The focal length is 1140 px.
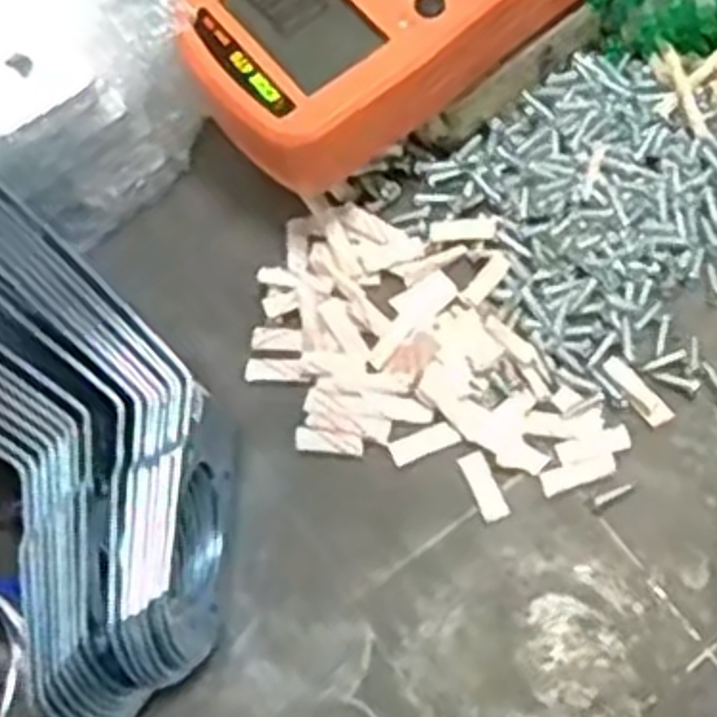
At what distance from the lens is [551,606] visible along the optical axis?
309mm

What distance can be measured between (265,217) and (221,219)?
0.015 meters

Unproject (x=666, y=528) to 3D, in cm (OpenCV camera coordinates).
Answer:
(8.5, 4.6, 31.4)

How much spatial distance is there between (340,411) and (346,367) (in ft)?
0.044

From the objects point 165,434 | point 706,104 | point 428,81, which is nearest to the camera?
point 165,434

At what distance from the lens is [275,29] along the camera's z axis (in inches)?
12.52

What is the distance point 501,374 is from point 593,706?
0.091 metres

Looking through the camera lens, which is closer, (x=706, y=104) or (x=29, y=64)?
(x=29, y=64)

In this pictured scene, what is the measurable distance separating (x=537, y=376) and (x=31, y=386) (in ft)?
0.451

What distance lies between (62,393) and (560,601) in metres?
0.139

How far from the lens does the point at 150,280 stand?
362 mm

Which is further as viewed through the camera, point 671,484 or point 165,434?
point 671,484

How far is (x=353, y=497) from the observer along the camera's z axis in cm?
32.7

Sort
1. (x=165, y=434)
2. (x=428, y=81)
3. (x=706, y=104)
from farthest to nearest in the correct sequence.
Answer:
(x=706, y=104), (x=428, y=81), (x=165, y=434)

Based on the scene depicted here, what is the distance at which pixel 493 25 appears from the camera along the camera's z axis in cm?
31.8

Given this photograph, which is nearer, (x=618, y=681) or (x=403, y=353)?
(x=618, y=681)

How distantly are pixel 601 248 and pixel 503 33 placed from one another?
0.234ft

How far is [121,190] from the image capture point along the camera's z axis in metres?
0.362

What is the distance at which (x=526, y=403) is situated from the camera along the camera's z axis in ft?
1.077

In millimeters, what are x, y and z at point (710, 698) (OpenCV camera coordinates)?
(90, 87, 297)

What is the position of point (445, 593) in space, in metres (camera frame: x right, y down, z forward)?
(0.024, 0.062, 0.314)

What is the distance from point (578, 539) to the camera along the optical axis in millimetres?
315

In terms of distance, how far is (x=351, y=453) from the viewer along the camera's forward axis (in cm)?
33.0
